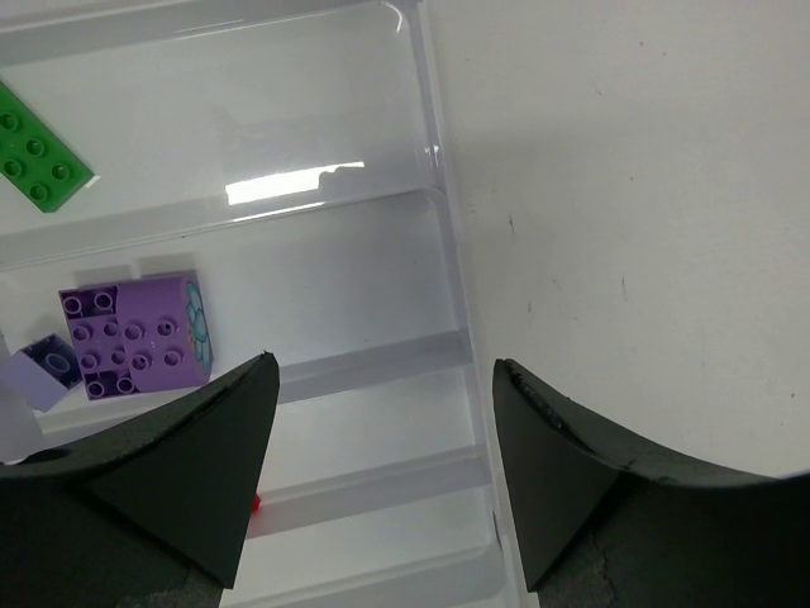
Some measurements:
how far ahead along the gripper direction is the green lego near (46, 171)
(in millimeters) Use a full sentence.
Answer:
Measured along the approach axis, the fingertips are short of the green lego near (46, 171) by 134 mm.
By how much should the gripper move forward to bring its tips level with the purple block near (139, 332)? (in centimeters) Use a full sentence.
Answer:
Along the gripper's pointing direction, the purple block near (139, 332) lies ahead of the fingertips by 6.5 cm.
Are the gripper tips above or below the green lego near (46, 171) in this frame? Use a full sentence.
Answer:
In the frame, the gripper tips are below the green lego near (46, 171).
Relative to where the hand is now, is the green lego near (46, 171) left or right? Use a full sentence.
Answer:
With respect to the fingers, the green lego near (46, 171) is located on the left.
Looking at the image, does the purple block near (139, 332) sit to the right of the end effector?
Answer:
no
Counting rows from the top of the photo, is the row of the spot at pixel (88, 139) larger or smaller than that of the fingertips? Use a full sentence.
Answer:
The row number is smaller for the spot at pixel (88, 139).
